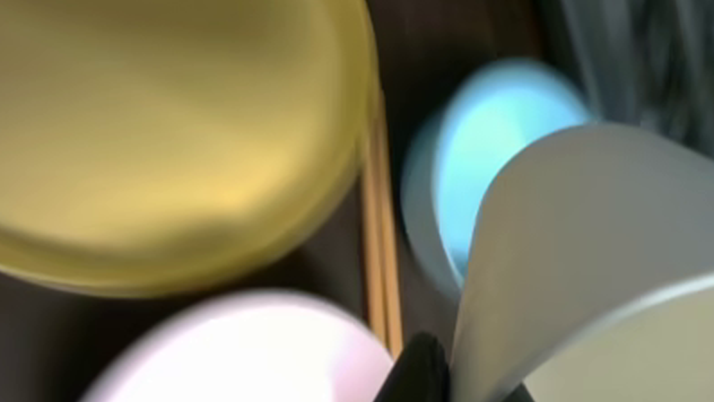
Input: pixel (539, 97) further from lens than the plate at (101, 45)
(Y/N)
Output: Y
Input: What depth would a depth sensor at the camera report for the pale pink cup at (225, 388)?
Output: 9.5 inches
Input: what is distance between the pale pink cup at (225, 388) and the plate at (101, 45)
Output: 5.5 inches
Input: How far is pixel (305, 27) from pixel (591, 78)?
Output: 6.6 inches
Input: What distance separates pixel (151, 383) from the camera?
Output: 8.7 inches
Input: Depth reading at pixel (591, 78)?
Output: 12.7 inches
